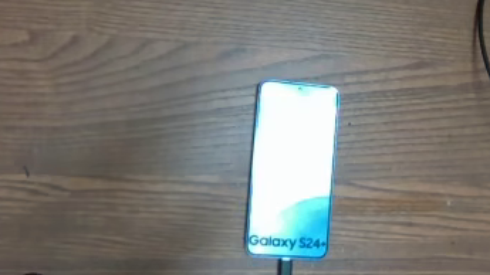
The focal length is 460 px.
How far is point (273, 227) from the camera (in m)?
0.411
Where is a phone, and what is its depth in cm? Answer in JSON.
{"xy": [293, 162], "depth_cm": 41.8}
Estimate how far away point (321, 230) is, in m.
0.418
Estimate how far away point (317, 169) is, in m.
0.421
